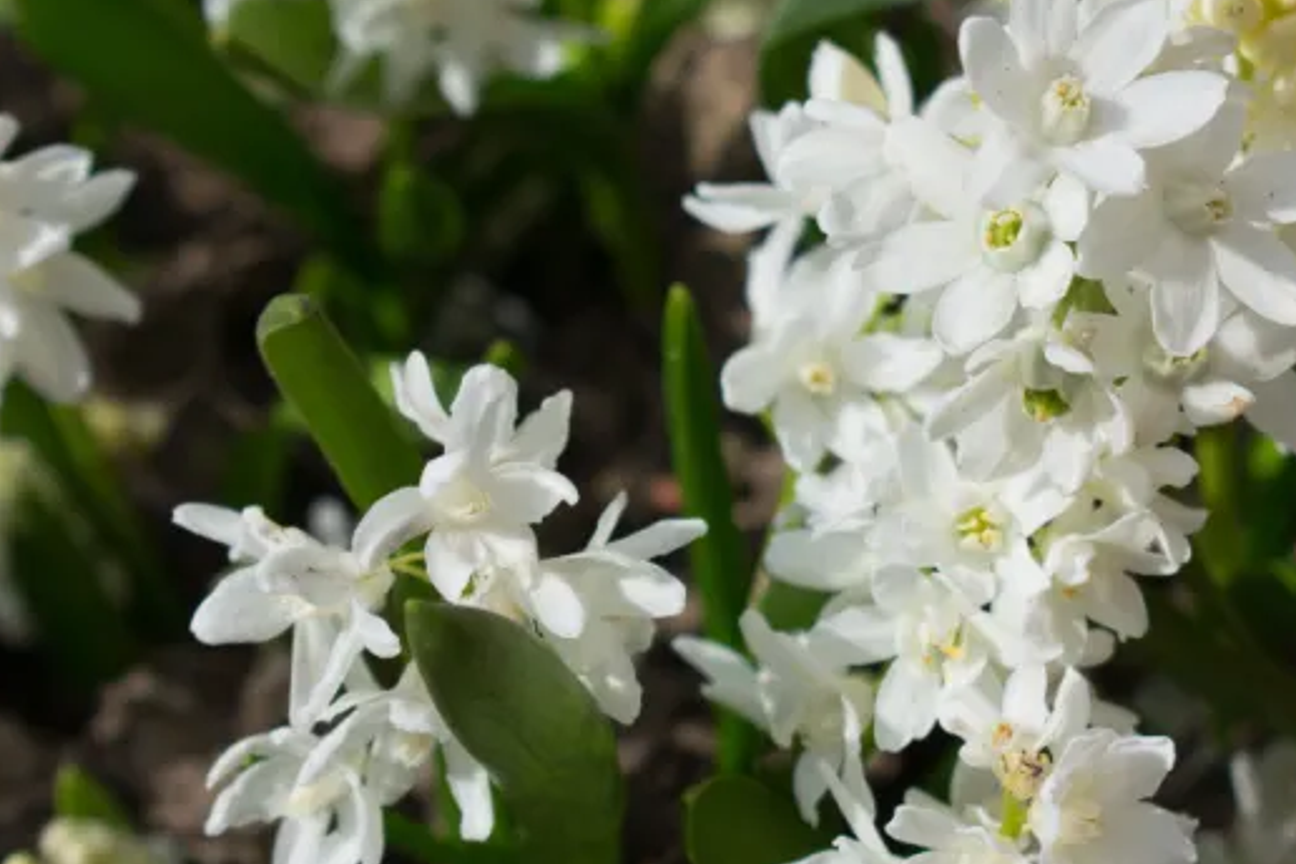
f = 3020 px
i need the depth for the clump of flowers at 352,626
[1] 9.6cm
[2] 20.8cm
2
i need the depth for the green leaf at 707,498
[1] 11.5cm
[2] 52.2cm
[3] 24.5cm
3
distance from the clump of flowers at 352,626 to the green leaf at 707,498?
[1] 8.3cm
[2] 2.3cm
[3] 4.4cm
3
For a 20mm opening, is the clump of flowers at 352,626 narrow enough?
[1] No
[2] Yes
1
